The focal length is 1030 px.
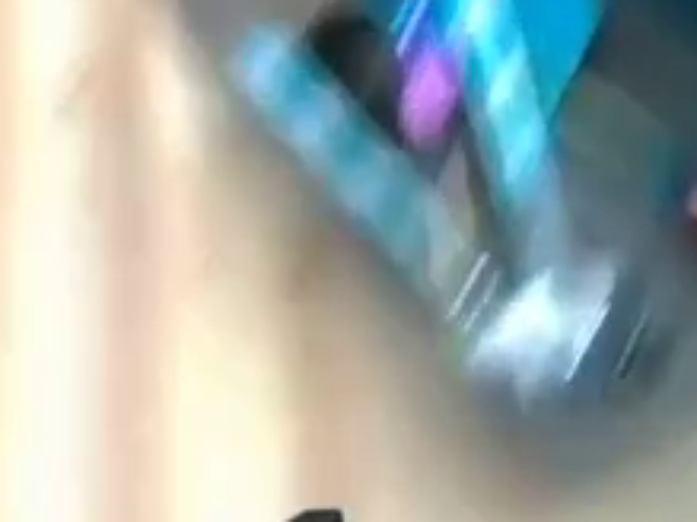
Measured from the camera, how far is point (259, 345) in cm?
29.2

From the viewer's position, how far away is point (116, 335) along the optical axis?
0.297 metres

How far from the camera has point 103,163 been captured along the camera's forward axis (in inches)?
12.92

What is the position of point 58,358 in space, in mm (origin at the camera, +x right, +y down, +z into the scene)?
(-79, 28, 294)

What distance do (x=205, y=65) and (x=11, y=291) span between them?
3.37 inches

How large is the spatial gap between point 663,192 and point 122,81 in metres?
0.174

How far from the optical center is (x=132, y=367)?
0.291 meters

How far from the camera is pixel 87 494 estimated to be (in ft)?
0.893

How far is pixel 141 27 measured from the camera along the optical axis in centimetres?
35.7

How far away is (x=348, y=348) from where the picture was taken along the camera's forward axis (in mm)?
290

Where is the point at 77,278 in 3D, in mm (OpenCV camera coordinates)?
(-77, 6, 307)

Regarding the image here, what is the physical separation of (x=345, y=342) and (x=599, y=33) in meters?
0.128

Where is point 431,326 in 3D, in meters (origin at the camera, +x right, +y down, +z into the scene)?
(0.024, 0.019, 0.291)

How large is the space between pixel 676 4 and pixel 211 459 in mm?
185

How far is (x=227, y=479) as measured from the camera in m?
0.272

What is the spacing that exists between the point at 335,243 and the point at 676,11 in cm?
12.1

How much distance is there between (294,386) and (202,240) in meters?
0.056

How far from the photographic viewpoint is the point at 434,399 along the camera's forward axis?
280 millimetres
